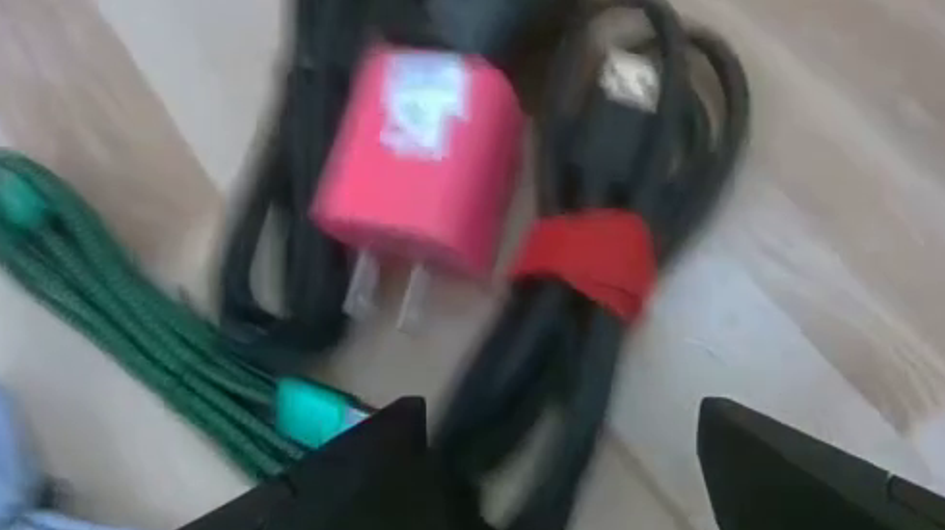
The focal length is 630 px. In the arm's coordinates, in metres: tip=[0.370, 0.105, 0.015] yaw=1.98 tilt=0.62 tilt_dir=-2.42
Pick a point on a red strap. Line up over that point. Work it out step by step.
Red strap: at (581, 261)
Where the gripper would land: (572, 420)
Gap right in the picture ≈ 0.003 m
Gap up in the picture ≈ 0.028 m
Picture right, in the arm's axes = (cos(yaw), sin(yaw)) = (cos(1.98), sin(1.98)) = (-0.398, 0.917)
Picture up, in the arm's axes = (-sin(yaw), cos(yaw)) = (-0.917, -0.398)
Move = gap right × picture right + gap up × picture up = 0.003 × (-0.398, 0.917) + 0.028 × (-0.917, -0.398) = (-0.027, -0.008) m
Target = tip + move = (0.370, 0.105) + (-0.027, -0.008) = (0.343, 0.097) m
Length of the move = √((-0.027)² + (-0.008)²) = 0.028 m
Lined up already (within 0.02 m)? 0.028 ≥ 0.02, so no
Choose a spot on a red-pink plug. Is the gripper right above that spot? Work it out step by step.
Red-pink plug: at (417, 135)
Where the gripper would land: (572, 420)
Gap right in the picture ≈ -0.028 m
Gap up in the picture ≈ 0.054 m
Picture right, in the arm's axes = (cos(yaw), sin(yaw)) = (cos(1.98), sin(1.98)) = (-0.398, 0.917)
Picture up, in the arm's axes = (-sin(yaw), cos(yaw)) = (-0.917, -0.398)
Move = gap right × picture right + gap up × picture up = -0.028 × (-0.398, 0.917) + 0.054 × (-0.917, -0.398) = (-0.038, -0.047) m
Target = tip + move = (0.370, 0.105) + (-0.038, -0.047) = (0.332, 0.058) m
Length of the move = √((-0.038)² + (-0.047)²) = 0.060 m
Lined up (within 0.02 m)? 0.060 ≥ 0.02, so no
